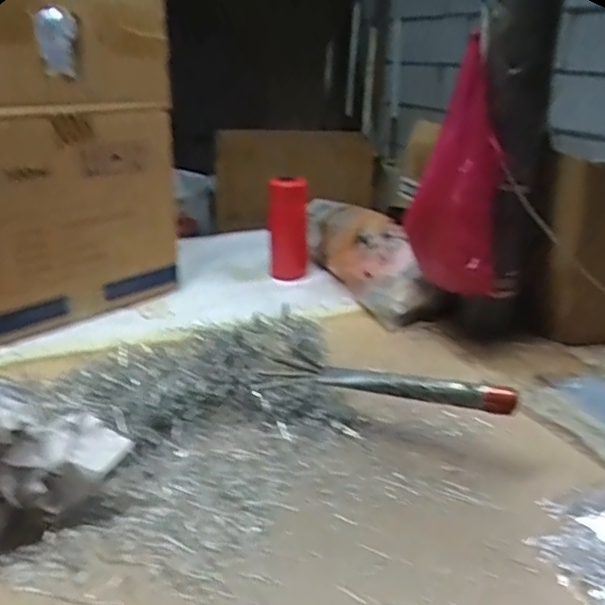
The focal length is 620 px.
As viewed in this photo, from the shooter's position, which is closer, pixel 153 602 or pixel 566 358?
pixel 153 602

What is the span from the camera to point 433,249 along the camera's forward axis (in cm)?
81.4

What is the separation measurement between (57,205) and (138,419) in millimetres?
375

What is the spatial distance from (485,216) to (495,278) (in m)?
0.103

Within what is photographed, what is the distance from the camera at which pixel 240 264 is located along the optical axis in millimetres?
1153

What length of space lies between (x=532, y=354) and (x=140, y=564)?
22.14 inches

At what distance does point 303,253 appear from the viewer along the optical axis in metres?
1.060

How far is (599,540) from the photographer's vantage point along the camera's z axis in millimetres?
506

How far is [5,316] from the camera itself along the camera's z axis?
85.5 centimetres

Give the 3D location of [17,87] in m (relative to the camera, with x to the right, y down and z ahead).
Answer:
(-0.343, -0.258, 0.749)

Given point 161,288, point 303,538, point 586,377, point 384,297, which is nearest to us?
point 303,538

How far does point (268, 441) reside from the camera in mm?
645

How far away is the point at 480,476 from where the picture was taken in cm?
60.2

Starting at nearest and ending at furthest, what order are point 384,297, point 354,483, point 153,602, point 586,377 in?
point 153,602 < point 354,483 < point 586,377 < point 384,297

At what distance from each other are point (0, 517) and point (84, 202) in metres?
0.480

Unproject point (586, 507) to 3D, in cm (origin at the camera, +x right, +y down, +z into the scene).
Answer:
(25.0, 18.1, 55.1)

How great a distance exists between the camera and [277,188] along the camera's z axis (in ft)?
3.321

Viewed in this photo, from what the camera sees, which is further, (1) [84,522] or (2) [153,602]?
(1) [84,522]

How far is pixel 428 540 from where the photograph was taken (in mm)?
523

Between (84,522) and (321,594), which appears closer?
(321,594)

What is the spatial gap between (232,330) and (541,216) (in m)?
0.416

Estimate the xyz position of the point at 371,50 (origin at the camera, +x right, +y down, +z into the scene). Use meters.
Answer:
(0.257, -0.934, 2.315)

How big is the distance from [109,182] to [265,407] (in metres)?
0.429
